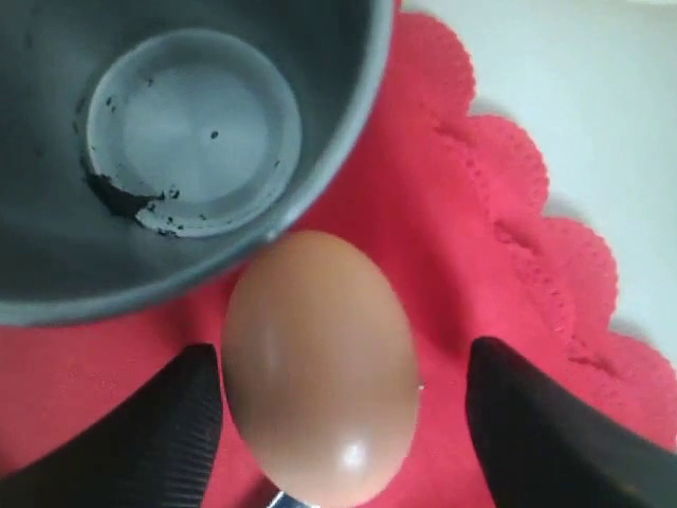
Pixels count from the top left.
* **the egg at pixel (316, 360) camera distance (mm):** 98
* **camera-to-point (174, 129) distance (mm):** 137
* **estimated depth of point (213, 147) (mm):** 138
* **true distance the egg at pixel (316, 360) to point (213, 147) (mm):** 67
* **distance camera to point (436, 415) (mm):** 135
* **farther of point (135, 468) and point (369, 219):** point (369, 219)
